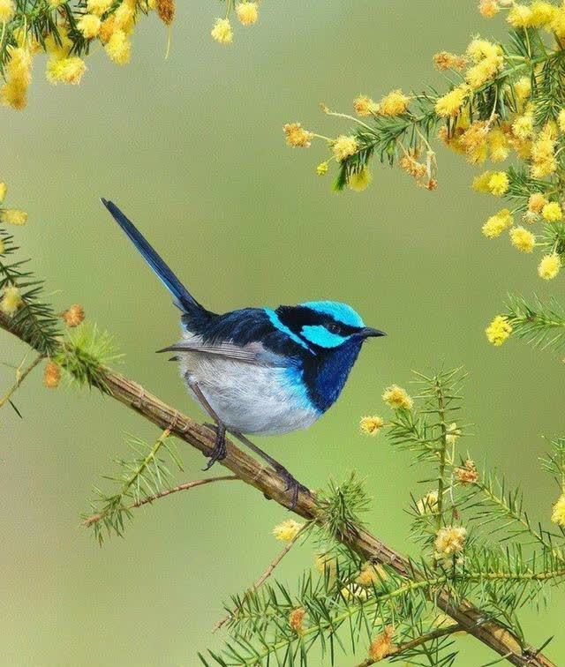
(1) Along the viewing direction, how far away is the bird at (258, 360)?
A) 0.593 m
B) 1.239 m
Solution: A)
